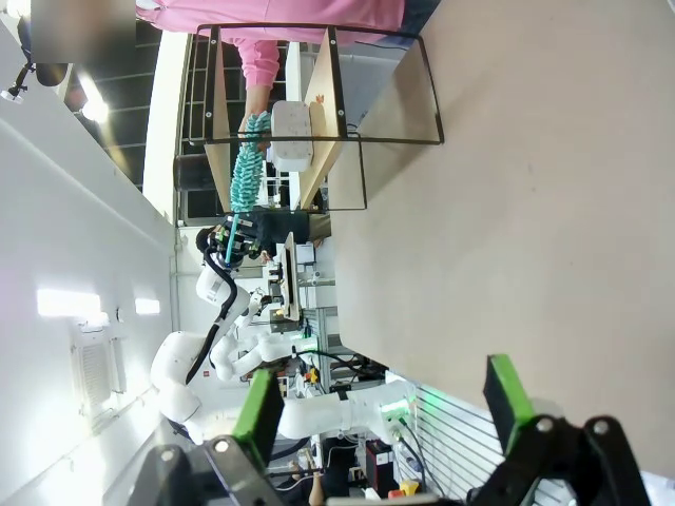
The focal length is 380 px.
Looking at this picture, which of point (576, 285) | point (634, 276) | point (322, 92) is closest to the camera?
point (634, 276)

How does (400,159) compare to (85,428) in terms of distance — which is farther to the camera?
(85,428)

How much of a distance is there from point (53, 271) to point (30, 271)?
0.32 metres

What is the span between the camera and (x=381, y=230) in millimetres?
837

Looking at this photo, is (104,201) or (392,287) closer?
(392,287)

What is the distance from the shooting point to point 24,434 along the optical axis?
5.262ft

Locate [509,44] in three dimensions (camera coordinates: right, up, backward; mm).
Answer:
(208, 256, -362)

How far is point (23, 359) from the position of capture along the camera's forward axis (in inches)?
69.99

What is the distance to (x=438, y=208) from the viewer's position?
0.58 meters

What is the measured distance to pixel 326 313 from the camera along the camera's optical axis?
253.7cm

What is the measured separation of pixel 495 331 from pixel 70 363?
2.97 metres

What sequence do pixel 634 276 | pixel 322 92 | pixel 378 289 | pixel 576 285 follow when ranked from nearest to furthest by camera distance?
pixel 634 276 → pixel 576 285 → pixel 322 92 → pixel 378 289

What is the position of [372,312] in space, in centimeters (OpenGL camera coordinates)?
(10.1, -11.6, -92.3)

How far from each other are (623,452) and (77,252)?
3.36m

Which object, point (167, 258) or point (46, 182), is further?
point (167, 258)

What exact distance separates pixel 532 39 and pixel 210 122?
0.40 m

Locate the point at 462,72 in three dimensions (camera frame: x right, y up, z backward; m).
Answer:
(0.182, 0.267, -0.467)

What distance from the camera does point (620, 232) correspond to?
0.850 ft

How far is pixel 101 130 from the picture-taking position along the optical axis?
15.018 ft

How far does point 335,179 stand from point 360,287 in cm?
38.2

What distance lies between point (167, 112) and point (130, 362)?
3.56m

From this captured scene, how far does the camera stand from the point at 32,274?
1989 millimetres

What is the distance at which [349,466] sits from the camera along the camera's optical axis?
2.46m
